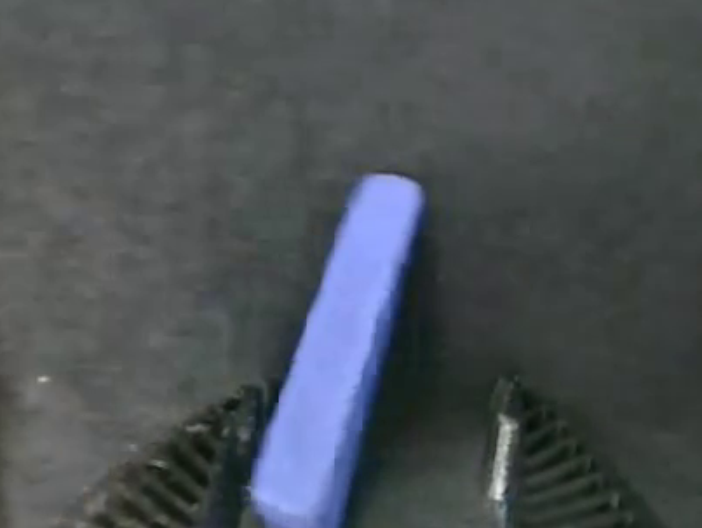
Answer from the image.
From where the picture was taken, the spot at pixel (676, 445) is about 12.1cm away.
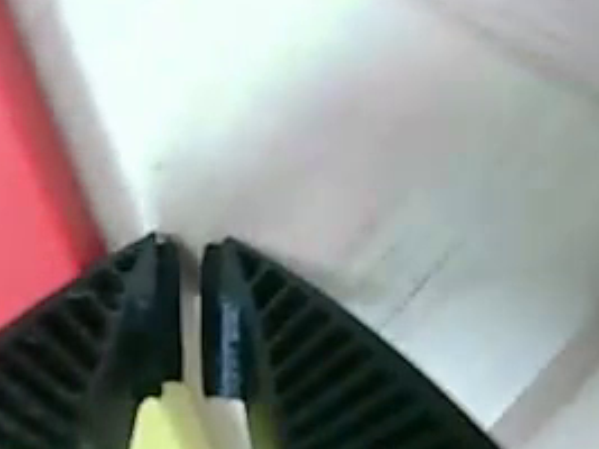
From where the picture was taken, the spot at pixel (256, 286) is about 11.8cm away.
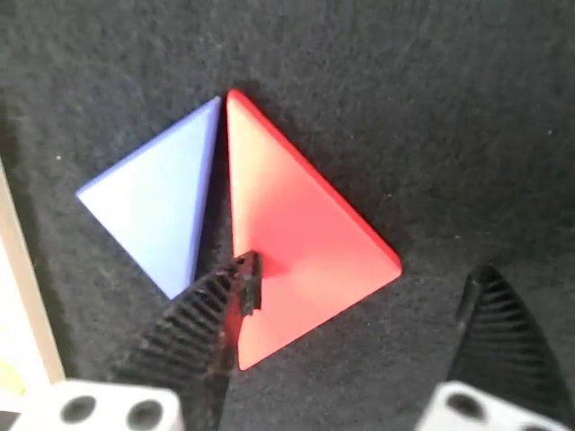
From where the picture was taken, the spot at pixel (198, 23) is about 9.5cm away.
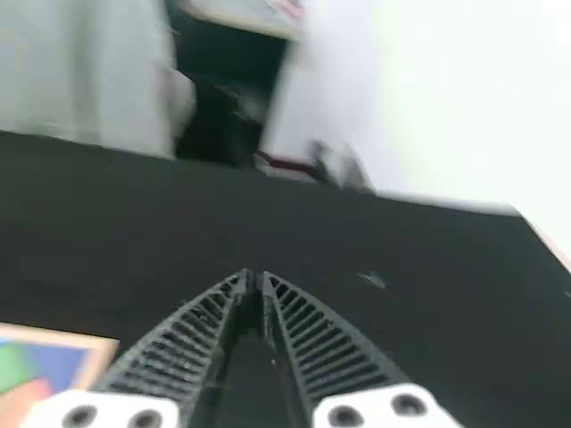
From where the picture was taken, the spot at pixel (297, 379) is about 8.4cm away.
